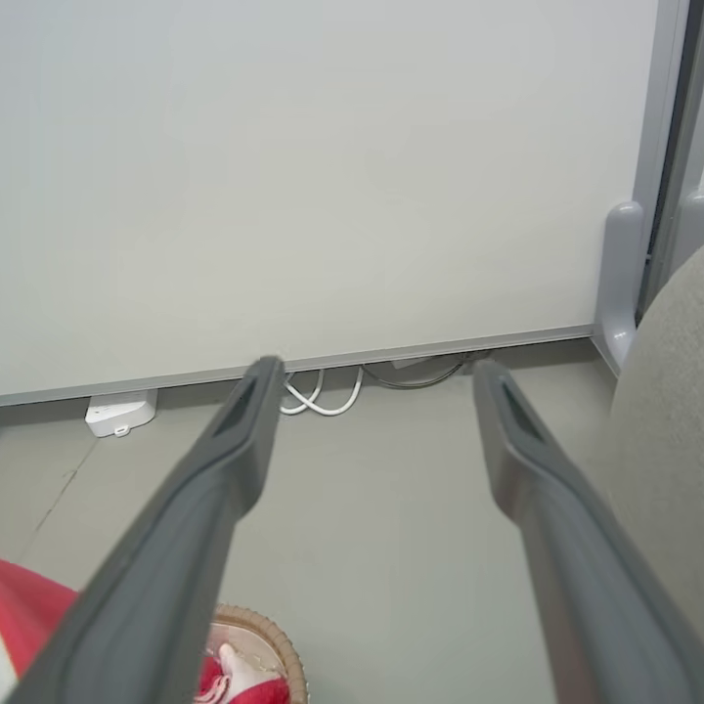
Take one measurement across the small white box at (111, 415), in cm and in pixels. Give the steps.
True span ≈ 9.9 cm
Endpoints: (86, 418), (155, 410)
Span in pixels = √((155 − 86)² + (418 − 410)²) = 69 px
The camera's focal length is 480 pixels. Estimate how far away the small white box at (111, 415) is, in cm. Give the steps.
Distance from the camera = focal length × true span / span in pixels = 480 × 9.9 / 69 = 68.9 cm
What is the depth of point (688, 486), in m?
0.25
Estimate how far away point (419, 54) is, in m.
0.43
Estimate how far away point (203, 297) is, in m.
0.59
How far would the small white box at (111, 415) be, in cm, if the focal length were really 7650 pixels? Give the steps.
Distance from the camera = focal length × true span / span in pixels = 7650 × 9.9 / 69 = 1097.6 cm
